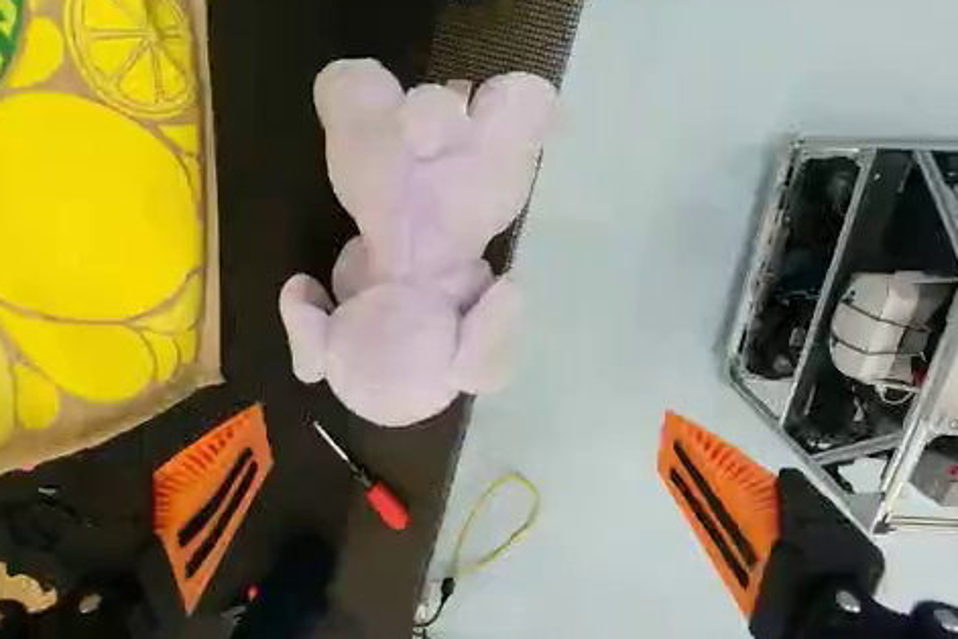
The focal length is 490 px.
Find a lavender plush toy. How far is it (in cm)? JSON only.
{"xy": [430, 167], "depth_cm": 31.9}
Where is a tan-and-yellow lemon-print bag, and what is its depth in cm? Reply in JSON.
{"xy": [5, 169], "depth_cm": 31.8}
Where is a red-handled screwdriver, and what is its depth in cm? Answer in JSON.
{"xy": [379, 495], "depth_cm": 57.4}
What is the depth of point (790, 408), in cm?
84.0
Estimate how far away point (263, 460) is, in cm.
17.6
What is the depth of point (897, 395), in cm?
76.9
